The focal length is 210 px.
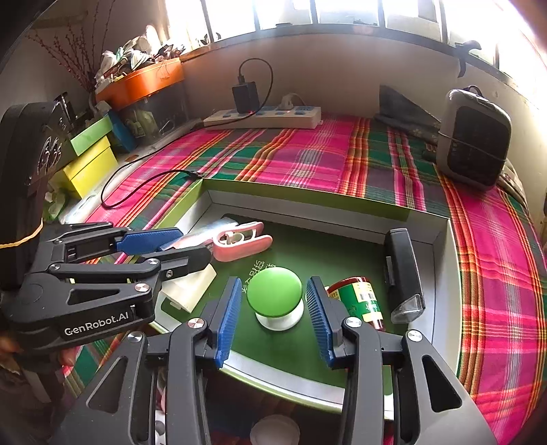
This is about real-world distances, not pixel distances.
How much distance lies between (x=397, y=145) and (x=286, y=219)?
253mm

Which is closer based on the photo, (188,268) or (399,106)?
(188,268)

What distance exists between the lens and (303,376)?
4.26 inches

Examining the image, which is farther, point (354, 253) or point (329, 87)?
point (329, 87)

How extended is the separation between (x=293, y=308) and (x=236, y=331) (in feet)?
0.168

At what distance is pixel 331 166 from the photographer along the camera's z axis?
255 mm

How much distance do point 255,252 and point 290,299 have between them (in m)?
0.064

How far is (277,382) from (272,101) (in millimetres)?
523

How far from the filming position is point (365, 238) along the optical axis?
6.66 inches

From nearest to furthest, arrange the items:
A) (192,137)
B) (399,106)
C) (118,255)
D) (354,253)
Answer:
(354,253), (118,255), (399,106), (192,137)

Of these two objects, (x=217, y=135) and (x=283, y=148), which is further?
(x=217, y=135)

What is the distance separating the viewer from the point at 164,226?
0.176 metres

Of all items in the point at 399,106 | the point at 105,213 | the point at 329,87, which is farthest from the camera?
the point at 329,87

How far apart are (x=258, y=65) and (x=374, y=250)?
472 millimetres

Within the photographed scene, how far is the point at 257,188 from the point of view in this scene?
7.54 inches

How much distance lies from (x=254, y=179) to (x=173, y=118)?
1.455 ft

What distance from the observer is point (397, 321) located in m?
0.111

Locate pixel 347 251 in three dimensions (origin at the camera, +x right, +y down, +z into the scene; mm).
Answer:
(63, 17, 165)

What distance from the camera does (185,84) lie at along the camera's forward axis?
1.546 ft

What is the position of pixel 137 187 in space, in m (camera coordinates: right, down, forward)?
(-0.232, -0.074, 0.305)

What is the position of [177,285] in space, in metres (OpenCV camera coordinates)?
(-0.070, 0.041, 0.142)

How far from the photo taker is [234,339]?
0.428 feet

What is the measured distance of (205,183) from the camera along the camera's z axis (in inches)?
8.49
